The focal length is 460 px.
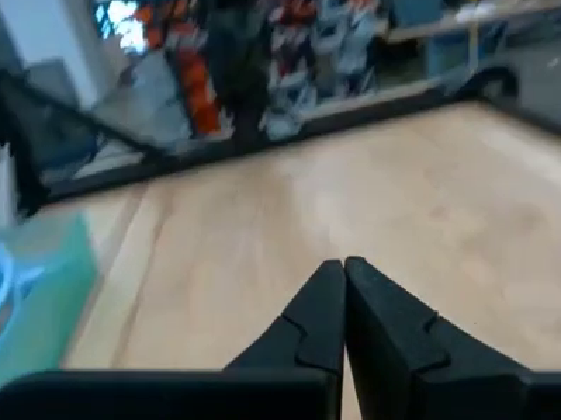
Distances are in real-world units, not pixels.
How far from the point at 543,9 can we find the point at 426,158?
211.2 cm

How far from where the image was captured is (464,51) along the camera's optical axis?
2569 millimetres

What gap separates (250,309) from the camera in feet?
1.247

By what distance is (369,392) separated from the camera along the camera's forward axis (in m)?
0.079

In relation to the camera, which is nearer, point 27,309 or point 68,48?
point 27,309

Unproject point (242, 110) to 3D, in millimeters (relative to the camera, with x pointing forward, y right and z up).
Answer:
(717, -59, 158)

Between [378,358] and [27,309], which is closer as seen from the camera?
[378,358]

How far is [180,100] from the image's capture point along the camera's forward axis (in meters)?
2.810

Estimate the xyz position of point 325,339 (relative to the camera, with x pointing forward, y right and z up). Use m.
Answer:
(0.065, 0.007, -0.019)

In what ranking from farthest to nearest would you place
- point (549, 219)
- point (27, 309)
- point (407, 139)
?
point (407, 139)
point (549, 219)
point (27, 309)

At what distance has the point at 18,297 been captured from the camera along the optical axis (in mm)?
352

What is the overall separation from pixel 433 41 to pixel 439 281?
2.440 metres

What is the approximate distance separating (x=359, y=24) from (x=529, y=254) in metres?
2.088

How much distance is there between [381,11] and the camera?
2.210 m

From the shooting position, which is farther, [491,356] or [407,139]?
[407,139]

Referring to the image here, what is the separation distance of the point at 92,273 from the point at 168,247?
82 mm

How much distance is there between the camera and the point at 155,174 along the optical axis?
74.2 centimetres

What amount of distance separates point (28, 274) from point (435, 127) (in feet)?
1.825

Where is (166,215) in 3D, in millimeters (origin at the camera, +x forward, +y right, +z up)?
(596, -148, -7)

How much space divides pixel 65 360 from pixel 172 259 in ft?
0.474

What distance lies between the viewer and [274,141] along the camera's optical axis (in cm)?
74.3

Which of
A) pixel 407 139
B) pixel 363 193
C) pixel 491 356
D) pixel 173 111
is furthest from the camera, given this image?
pixel 173 111

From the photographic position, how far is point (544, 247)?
362 mm
